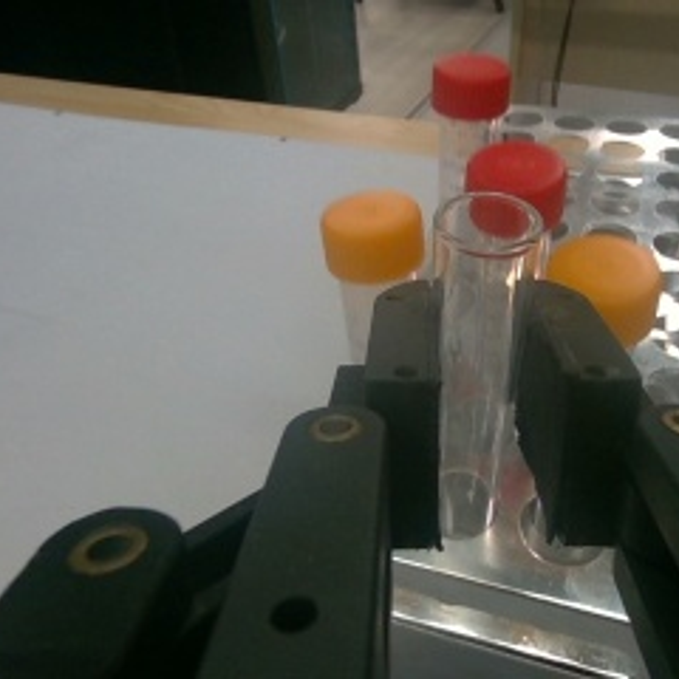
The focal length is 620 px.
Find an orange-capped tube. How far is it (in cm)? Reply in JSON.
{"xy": [601, 264], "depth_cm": 10.6}
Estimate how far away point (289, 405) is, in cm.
25.5
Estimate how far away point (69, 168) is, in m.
0.416
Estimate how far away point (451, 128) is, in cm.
16.8
